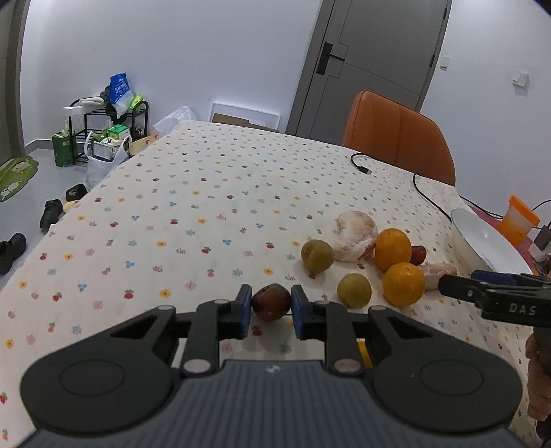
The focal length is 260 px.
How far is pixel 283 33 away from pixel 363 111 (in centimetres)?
116.6

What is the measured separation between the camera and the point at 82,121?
4.825 ft

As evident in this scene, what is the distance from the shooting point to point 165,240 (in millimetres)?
200

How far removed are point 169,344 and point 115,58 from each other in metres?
2.059

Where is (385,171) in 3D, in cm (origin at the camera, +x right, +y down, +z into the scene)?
(23.8, -12.5, 49.8)

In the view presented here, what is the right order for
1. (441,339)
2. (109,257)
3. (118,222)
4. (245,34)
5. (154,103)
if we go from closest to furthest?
(441,339), (109,257), (118,222), (245,34), (154,103)

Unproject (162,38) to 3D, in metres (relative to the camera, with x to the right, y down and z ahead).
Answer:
(-0.738, -1.280, 1.233)

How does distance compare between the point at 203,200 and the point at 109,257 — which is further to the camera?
the point at 203,200

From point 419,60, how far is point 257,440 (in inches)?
79.80

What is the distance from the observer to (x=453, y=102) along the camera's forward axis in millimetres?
1136

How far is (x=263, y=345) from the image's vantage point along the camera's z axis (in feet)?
0.489

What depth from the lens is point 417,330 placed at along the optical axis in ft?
0.246

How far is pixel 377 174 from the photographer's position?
0.464 metres

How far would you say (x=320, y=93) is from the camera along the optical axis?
149.4 cm

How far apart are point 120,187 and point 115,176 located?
0.091 ft

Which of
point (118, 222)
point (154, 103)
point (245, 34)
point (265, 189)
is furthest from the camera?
point (154, 103)

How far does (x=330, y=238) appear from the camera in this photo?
25.7 cm

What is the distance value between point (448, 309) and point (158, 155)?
400 mm

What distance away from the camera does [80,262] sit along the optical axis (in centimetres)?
15.5

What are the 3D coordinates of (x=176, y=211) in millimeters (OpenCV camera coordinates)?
(-93, -18, 234)

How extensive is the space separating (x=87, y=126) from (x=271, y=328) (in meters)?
2.203

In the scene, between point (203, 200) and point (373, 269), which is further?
point (203, 200)

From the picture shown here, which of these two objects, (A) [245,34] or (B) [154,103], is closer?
(A) [245,34]
